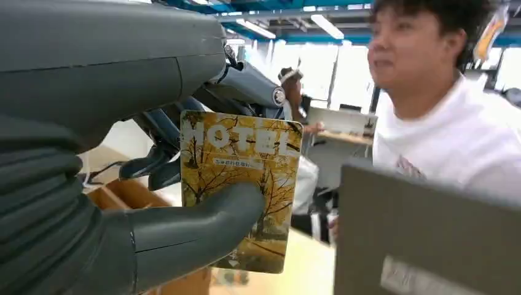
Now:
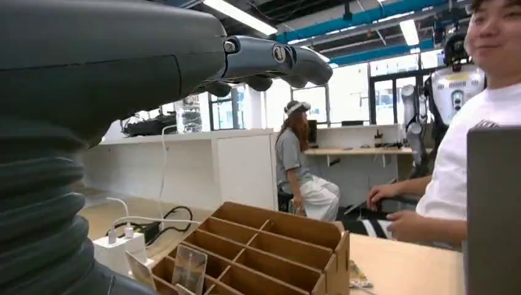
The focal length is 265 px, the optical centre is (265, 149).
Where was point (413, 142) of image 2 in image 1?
hidden
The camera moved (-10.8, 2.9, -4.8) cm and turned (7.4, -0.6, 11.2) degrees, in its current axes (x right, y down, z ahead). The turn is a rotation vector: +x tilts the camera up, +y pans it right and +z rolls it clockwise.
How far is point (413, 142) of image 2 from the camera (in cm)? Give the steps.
Match in image 1: hidden, so can't triangulate
Depth by eye ~ 159.7 cm
